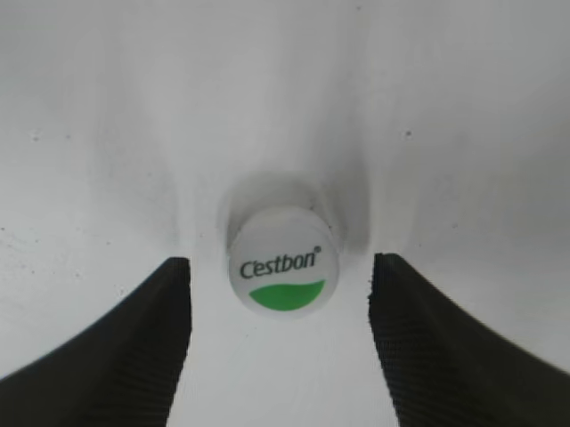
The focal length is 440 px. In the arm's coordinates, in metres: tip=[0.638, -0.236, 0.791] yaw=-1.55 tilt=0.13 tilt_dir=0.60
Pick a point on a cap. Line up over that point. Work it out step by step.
Cap: at (282, 260)
Spot straight below the gripper: (282, 288)
Offset right in the picture ≈ 0.000 m
Offset up in the picture ≈ 0.009 m
Picture right, in the arm's axes = (cos(yaw), sin(yaw)) = (cos(-1.55), sin(-1.55)) = (0.021, -1.000)
Picture up, in the arm's axes = (-sin(yaw), cos(yaw)) = (1.000, 0.021)
Move = offset right × picture right + offset up × picture up = 0.000 × (0.021, -1.000) + 0.009 × (1.000, 0.021) = (0.009, 0.000) m
Goal = tip + move = (0.638, -0.236) + (0.009, 0.000) = (0.647, -0.236) m
Length of the move = √(0.009² + 0.000²) = 0.009 m
Lined up before moving (within 0.02 m)? 0.009 < 0.02, so yes
